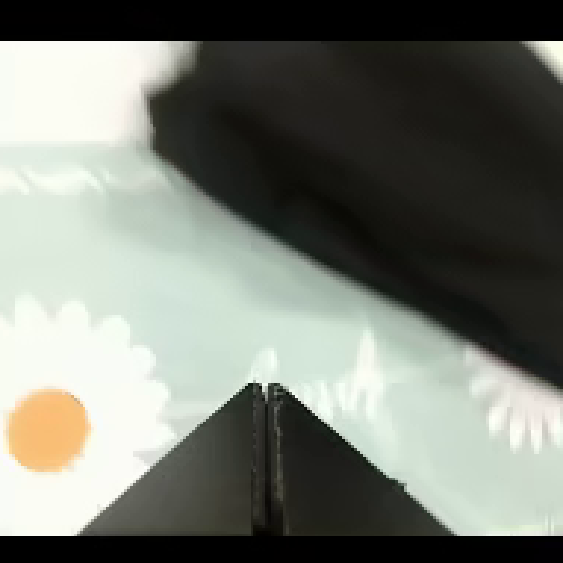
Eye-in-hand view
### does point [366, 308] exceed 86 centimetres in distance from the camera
Nope

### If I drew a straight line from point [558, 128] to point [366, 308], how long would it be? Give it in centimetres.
Point [558, 128] and point [366, 308] sit about 18.6 centimetres from each other.

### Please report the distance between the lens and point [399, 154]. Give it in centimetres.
Relative to the camera, point [399, 154] sits at a depth of 41.6 centimetres.

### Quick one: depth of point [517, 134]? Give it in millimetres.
The estimated depth of point [517, 134] from the camera is 454 millimetres.

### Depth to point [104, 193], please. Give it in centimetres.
Point [104, 193] has a depth from the camera of 34.1 centimetres.

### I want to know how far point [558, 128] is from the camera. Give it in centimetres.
From the viewpoint of this photo, point [558, 128] is 47.1 centimetres away.

